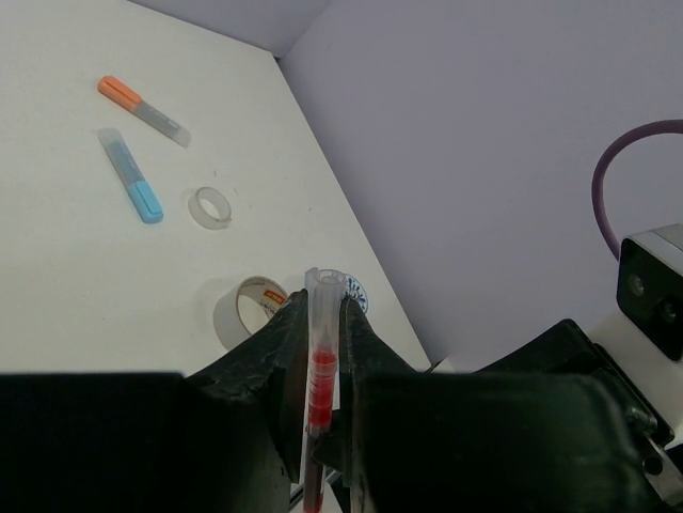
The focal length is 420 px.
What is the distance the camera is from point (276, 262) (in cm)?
58.5

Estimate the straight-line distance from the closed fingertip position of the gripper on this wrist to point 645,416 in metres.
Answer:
0.123

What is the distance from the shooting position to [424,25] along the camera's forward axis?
0.716m

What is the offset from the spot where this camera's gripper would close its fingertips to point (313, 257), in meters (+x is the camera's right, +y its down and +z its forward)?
(-0.038, -0.022, 0.501)

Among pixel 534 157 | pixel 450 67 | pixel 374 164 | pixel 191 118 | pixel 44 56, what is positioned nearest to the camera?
pixel 44 56

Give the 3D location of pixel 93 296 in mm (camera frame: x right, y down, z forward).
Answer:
(-230, 34, 385)

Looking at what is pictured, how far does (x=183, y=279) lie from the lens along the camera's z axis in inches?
18.26

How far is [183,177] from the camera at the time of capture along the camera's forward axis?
52.9cm

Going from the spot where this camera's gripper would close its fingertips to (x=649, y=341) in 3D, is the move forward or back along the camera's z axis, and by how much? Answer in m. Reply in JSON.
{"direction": "forward", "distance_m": 0.022}

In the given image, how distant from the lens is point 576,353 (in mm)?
174

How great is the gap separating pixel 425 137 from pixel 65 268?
0.587m

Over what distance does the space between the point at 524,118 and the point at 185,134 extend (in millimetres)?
508

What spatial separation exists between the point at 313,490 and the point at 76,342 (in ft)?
0.918

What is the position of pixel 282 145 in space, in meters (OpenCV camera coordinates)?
(-0.103, -0.198, 0.726)

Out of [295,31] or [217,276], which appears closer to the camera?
[217,276]

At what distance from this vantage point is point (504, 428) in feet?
0.104

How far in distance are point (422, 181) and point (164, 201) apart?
1.474 ft

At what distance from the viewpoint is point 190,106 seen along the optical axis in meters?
0.601

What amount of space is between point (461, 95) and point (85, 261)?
0.606 metres

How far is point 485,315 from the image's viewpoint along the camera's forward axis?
0.734 meters

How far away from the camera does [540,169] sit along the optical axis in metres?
0.651

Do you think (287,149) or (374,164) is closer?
(287,149)

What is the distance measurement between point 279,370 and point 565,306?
687 mm

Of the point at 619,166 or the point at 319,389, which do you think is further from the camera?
the point at 619,166

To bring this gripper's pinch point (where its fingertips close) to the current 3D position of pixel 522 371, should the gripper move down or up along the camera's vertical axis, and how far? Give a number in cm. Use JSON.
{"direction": "down", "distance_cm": 3.1}

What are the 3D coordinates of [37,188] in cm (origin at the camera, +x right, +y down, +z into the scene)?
(-28.7, -6.8, 39.2)

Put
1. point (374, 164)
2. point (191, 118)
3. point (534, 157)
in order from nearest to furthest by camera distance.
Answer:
point (191, 118) < point (534, 157) < point (374, 164)
